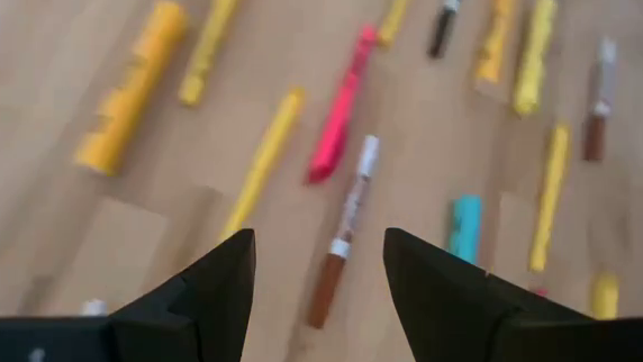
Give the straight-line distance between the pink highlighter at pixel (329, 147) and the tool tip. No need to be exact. 147 millimetres
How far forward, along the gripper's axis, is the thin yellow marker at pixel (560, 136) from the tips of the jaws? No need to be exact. 209 millimetres
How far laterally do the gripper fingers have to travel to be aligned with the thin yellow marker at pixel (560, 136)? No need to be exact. 222 millimetres right
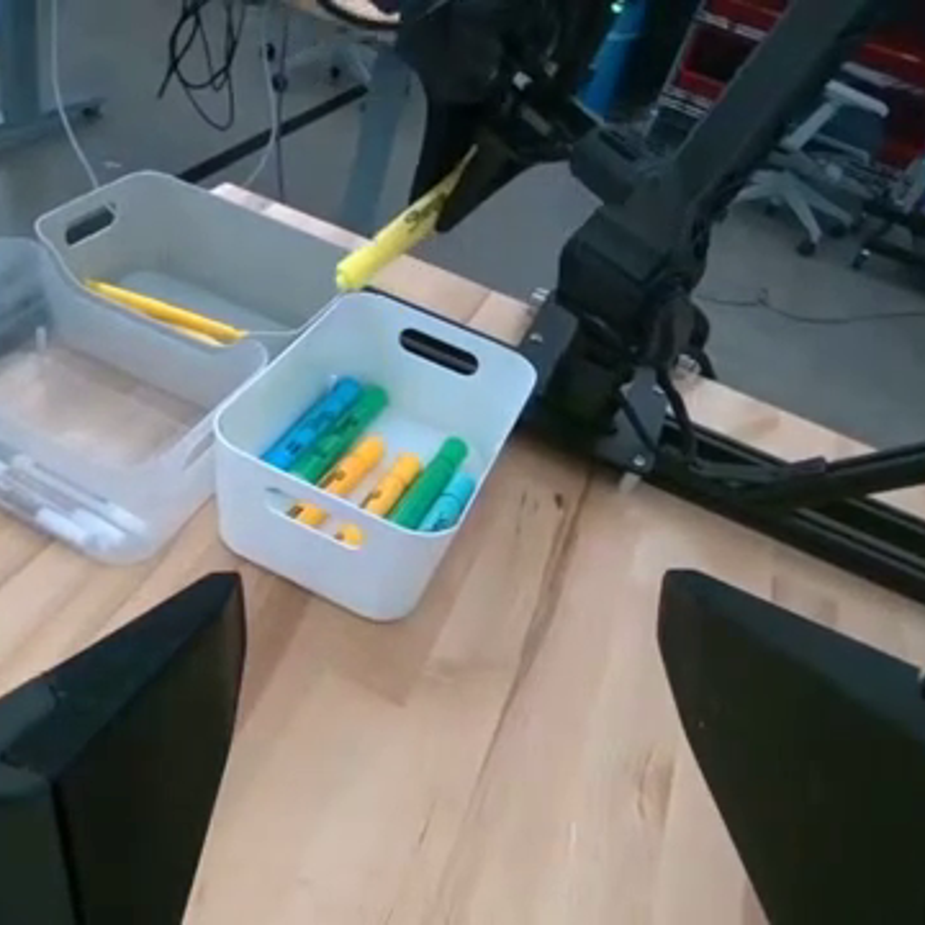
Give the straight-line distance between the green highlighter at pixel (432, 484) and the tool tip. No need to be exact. 414 millimetres
